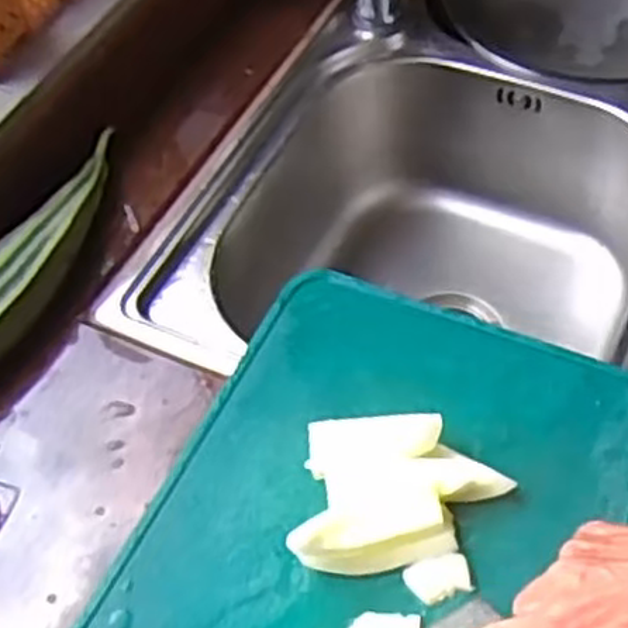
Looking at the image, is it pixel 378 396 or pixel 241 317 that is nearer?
pixel 378 396

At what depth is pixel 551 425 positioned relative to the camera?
0.65 meters

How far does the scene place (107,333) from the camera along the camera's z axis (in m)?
0.75

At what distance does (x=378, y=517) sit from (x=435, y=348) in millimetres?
147

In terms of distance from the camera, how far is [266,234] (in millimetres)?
1043

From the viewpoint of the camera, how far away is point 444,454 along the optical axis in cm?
62.7

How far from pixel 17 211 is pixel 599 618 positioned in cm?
52.6

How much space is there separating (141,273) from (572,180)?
0.44 metres

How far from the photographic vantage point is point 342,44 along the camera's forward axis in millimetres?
915

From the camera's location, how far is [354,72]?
36.61 inches

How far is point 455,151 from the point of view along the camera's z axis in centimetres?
100.0

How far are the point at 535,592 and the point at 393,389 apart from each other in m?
0.19

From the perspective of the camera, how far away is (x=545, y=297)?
3.320 ft

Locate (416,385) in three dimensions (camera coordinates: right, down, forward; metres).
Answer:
(0.073, 0.050, 0.676)

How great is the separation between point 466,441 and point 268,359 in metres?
0.16

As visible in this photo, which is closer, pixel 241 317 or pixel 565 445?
pixel 565 445

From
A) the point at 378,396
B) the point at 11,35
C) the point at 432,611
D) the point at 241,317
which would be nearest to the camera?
the point at 432,611

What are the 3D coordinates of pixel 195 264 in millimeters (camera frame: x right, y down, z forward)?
(-97, -41, 810)

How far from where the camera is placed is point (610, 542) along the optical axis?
523 mm

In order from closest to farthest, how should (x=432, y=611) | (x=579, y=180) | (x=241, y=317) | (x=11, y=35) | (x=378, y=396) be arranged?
1. (x=432, y=611)
2. (x=378, y=396)
3. (x=11, y=35)
4. (x=579, y=180)
5. (x=241, y=317)

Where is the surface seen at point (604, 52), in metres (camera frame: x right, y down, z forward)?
(0.314, -0.282, 1.008)

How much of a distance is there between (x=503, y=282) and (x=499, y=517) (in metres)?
0.45

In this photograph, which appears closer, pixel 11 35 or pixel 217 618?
pixel 217 618
